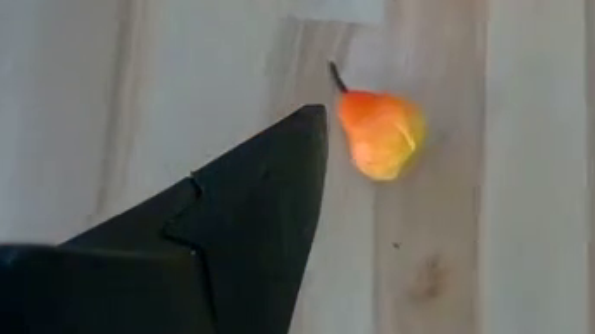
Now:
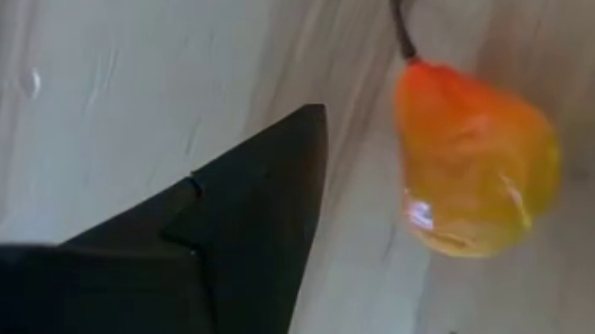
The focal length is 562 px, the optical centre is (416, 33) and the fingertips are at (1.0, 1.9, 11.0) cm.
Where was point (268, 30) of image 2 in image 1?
[267, 92]
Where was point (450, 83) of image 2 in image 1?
[368, 98]
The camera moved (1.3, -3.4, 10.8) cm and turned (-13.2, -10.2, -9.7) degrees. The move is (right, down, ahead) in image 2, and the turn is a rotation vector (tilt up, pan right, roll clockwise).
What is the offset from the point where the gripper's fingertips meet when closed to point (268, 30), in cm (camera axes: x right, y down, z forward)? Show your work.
Same point in image 1: (267, 92)
Lens distortion: small
Without the rotation = (267, 92) rotated by (13.2, 10.2, 9.7) degrees = (373, -55)
Shift in x = 373 - 268 = 105 px
Pixels from centre = 373 - 416 = -43 px
Depth = (focal length * move right - pixels from centre * move ahead) / shift = (562 * 1.3 - (-43) * 10.8) / 105 = (730.6 - (-464.4)) / 105 = 1195 / 105 = 11.4 cm
Right of the camera = (x - centre x) * depth / focal length = (268 - 416) * 11.4 / 562 = -3.0 cm
Down from the camera = (y - centre y) * depth / focal length = (30 - 33) * 11.4 / 562 = -0.1 cm
Offset = (right, down, depth) - fingertips = (-3.0, -0.1, 11.4) - (1.0, 1.9, 11.0) = (-4.0, -2.0, 0.4) cm
If I closed now, would that point be between the fingertips? maybe
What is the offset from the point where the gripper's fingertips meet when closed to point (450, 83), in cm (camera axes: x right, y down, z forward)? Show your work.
Same point in image 1: (368, 98)
Lens distortion: small
Without the rotation = (368, 98) rotated by (13.2, 10.2, 9.7) degrees = (469, -32)
Shift in y = -32 - 83 = -115 px
Pixels from centre = -32 - 33 = -65 px
Depth = (focal length * move down - pixels from centre * move ahead) / shift = (562 * (-3.4) - (-65) * 10.8) / (-115) = (-1910.8 - (-702)) / (-115) = -1208.8 / (-115) = 10.5 cm
Right of the camera = (x - centre x) * depth / focal length = (450 - 416) * 10.5 / 562 = 0.6 cm
Down from the camera = (y - centre y) * depth / focal length = (83 - 33) * 10.5 / 562 = 0.9 cm
Offset = (right, down, depth) - fingertips = (0.6, 0.9, 10.5) - (1.0, 1.9, 11.0) = (-0.4, -1.0, -0.5) cm
If I closed now, would that point be between the fingertips? maybe
